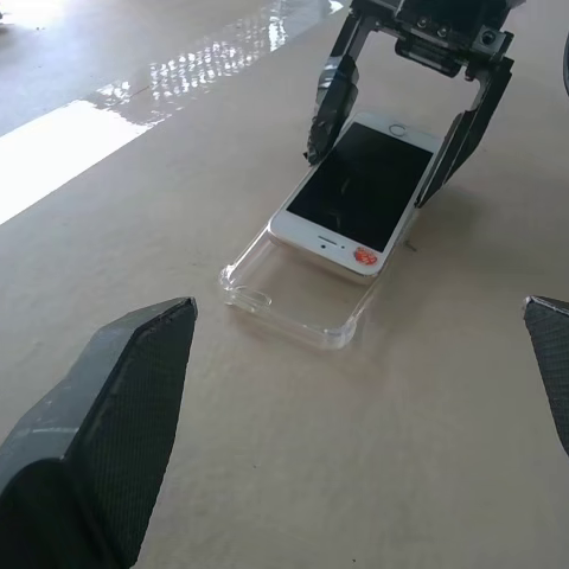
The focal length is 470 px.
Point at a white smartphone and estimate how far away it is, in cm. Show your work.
Location: (347, 212)
Edge pixels: (313, 167), (410, 214)
Span in pixels = √((410 − 313)² + (214 − 167)²) = 108 px
Real span ≈ 5.6 cm
Depth = focal length × real span ÷ span in pixels = 470 × 5.6 ÷ 108 = 24.4 cm
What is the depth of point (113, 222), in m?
0.222
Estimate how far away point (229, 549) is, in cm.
13.1
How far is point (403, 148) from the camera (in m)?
0.262
